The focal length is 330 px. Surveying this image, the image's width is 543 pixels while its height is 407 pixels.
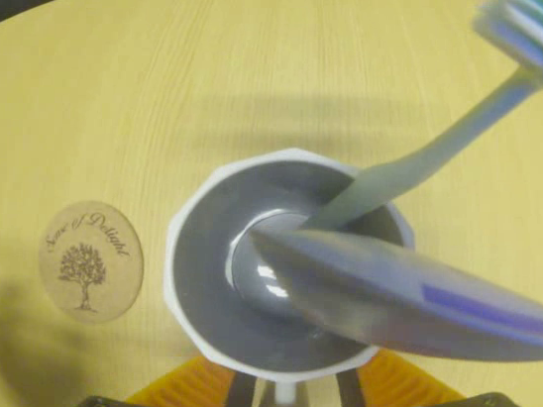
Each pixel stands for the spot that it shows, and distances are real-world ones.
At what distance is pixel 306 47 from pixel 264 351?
0.774 feet

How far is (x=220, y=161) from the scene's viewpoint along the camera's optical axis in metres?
0.203

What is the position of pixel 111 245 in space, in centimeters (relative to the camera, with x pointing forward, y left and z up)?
(19.3, 10.8, -3.2)

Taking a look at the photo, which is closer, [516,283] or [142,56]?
[516,283]

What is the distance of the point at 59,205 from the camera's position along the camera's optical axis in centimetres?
20.3

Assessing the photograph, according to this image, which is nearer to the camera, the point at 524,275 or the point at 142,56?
the point at 524,275

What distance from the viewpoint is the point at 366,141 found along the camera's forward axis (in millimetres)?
199

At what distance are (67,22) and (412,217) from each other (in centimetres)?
42.7

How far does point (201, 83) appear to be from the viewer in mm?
219

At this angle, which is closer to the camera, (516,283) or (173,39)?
(516,283)

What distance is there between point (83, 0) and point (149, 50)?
0.201 m

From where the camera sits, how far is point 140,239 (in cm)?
19.4

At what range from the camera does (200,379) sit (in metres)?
0.100

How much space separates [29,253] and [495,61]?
445 mm

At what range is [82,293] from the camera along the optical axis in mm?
186

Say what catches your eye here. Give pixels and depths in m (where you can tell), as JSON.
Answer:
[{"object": "white cup", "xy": [183, 269], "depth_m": 0.097}, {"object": "toothpaste tube", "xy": [412, 299]}, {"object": "pale green toothbrush", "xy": [451, 141]}, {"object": "coaster", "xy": [91, 261], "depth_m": 0.191}]

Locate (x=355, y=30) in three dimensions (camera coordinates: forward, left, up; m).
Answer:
(0.225, -0.068, 0.167)

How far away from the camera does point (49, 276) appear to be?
19.0cm
